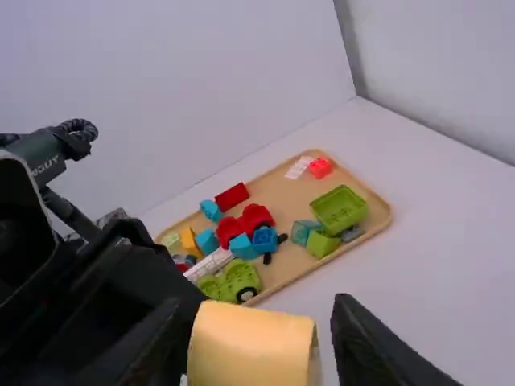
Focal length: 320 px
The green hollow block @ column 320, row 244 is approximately 3.8 cm in width.
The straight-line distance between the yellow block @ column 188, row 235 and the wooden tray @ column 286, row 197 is 18.6 cm.
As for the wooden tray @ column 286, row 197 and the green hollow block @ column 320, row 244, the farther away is the wooden tray.
